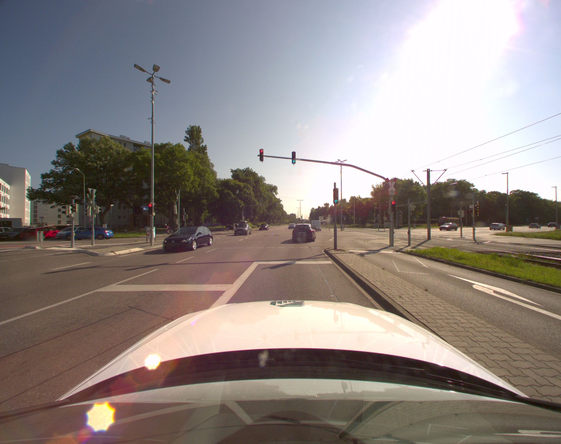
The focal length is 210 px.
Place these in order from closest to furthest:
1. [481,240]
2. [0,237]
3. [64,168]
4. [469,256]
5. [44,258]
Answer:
[469,256] < [44,258] < [481,240] < [0,237] < [64,168]

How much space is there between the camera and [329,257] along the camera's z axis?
30.0 feet

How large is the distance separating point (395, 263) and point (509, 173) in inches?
1430

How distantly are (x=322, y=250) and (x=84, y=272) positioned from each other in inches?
382

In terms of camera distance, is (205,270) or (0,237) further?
(0,237)

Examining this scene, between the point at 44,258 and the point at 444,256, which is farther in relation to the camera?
the point at 44,258

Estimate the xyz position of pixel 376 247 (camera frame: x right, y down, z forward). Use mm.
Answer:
(5878, 1695, 13451)

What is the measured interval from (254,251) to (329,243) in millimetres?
6334

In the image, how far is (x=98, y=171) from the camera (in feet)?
118

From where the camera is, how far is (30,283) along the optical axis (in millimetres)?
5690

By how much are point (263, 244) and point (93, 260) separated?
29.0 ft

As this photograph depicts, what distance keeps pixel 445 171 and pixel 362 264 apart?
2112cm

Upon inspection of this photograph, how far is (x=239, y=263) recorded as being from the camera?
8.09 metres

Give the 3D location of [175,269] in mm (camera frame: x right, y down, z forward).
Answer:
(-3735, 1631, 7190)

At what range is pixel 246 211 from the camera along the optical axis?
53067mm

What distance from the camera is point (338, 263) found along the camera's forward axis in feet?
24.9

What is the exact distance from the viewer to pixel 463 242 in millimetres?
18187

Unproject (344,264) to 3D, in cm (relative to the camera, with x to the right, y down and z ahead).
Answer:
(200, 142, 697)

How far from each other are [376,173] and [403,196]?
72.8m

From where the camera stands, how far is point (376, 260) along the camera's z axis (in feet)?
27.5

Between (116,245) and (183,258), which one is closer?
(183,258)

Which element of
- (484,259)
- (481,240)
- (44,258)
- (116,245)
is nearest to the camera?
(484,259)

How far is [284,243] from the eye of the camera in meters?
15.4
